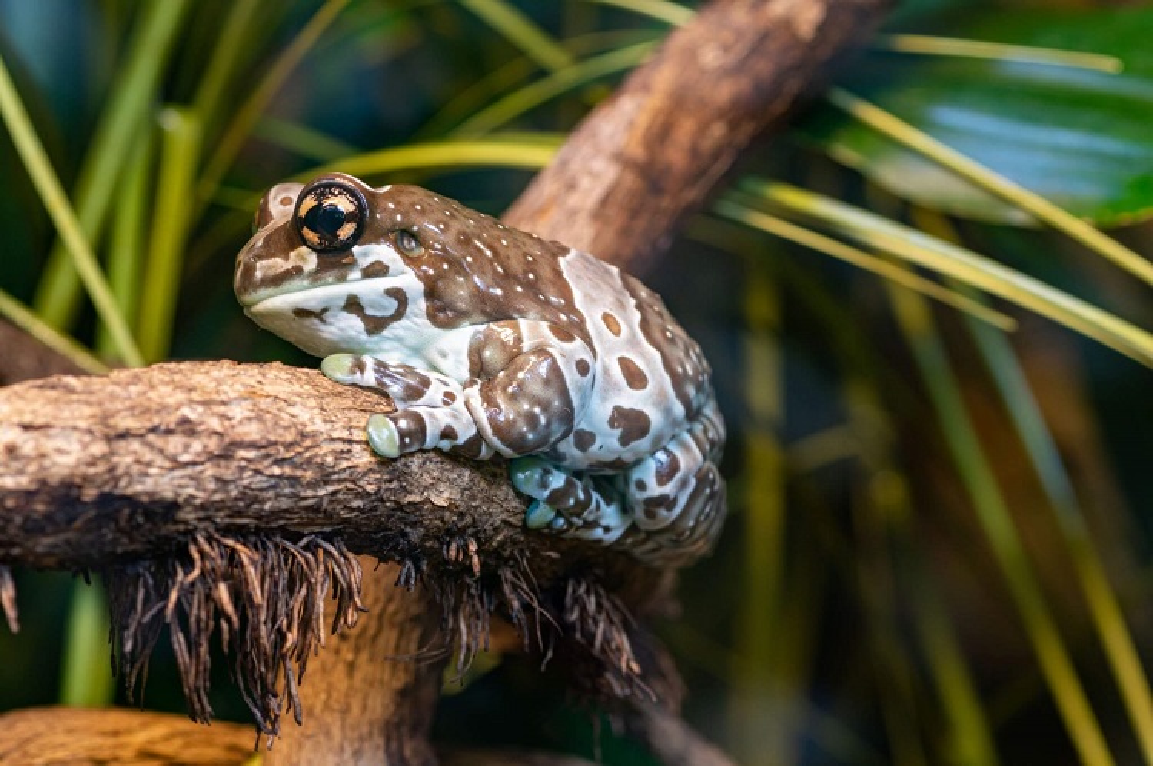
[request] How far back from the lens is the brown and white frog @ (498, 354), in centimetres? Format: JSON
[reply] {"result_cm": 16.4}
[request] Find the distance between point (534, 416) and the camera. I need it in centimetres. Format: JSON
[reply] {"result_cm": 15.7}
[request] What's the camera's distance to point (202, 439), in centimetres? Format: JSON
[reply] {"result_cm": 14.1}
